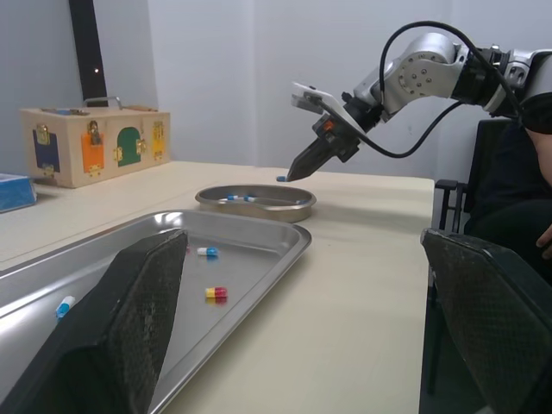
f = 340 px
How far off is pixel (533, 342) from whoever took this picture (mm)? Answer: Its depth is about 60 mm.
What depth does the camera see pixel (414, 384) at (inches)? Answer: Estimated at 7 in.
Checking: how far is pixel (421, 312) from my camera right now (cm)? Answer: It's roughly 25 cm from the lens.
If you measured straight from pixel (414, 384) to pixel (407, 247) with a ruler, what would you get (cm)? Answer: They're about 19 cm apart.
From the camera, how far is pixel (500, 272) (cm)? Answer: Roughly 7 cm from the viewpoint.
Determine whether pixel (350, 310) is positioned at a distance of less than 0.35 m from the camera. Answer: yes
